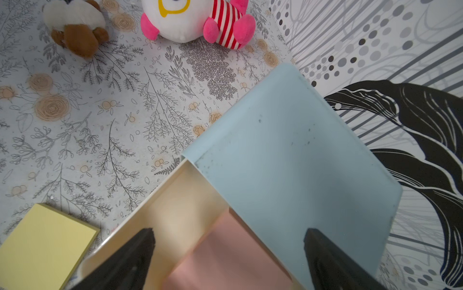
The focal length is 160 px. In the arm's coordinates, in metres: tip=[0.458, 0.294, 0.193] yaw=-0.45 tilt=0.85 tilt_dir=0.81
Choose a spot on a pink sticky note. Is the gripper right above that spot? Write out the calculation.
Pink sticky note: at (227, 263)
Where the gripper would land: (210, 226)
Gap right in the image ≈ 0.016 m
Gap up in the image ≈ -0.027 m
Image right, in the arm's axes = (cos(yaw), sin(yaw)) = (cos(-0.45), sin(-0.45)) = (0.900, -0.435)
Image up, in the arm's axes = (-sin(yaw), cos(yaw)) = (0.435, 0.900)
Move = gap right × image right + gap up × image up = 0.016 × (0.900, -0.435) + (-0.027) × (0.435, 0.900) = (0.003, -0.031) m
Target = tip + move = (0.458, 0.294) + (0.003, -0.031) = (0.461, 0.263) m
Length of the move = √(0.003² + (-0.031)²) = 0.031 m
Lined up (within 0.02 m)? 0.031 ≥ 0.02, so no
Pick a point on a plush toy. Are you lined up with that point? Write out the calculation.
Plush toy: at (180, 20)
Where the gripper would land: (210, 226)
Gap right in the image ≈ -0.050 m
Gap up in the image ≈ 0.278 m
Image right, in the arm's axes = (cos(yaw), sin(yaw)) = (cos(-0.45), sin(-0.45)) = (0.900, -0.435)
Image up, in the arm's axes = (-sin(yaw), cos(yaw)) = (0.435, 0.900)
Move = gap right × image right + gap up × image up = -0.050 × (0.900, -0.435) + 0.278 × (0.435, 0.900) = (0.076, 0.272) m
Target = tip + move = (0.458, 0.294) + (0.076, 0.272) = (0.534, 0.566) m
Length of the move = √(0.076² + 0.272²) = 0.282 m
Lined up (within 0.02 m)? 0.282 ≥ 0.02, so no
